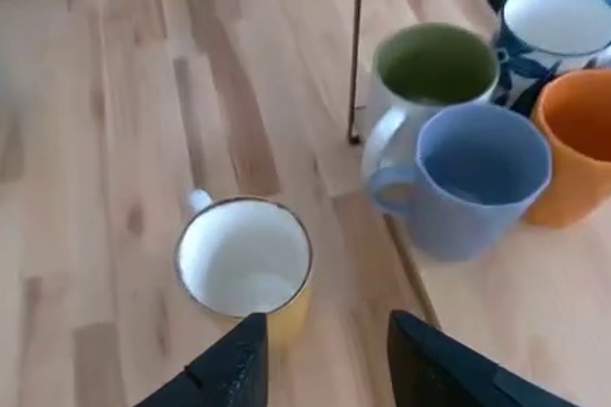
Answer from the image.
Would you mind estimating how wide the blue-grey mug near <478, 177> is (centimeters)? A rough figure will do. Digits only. 12
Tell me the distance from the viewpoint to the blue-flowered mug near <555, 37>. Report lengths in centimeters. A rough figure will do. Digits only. 33
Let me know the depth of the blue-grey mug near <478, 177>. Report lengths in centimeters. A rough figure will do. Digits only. 36
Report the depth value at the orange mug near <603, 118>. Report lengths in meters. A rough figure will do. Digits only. 0.34
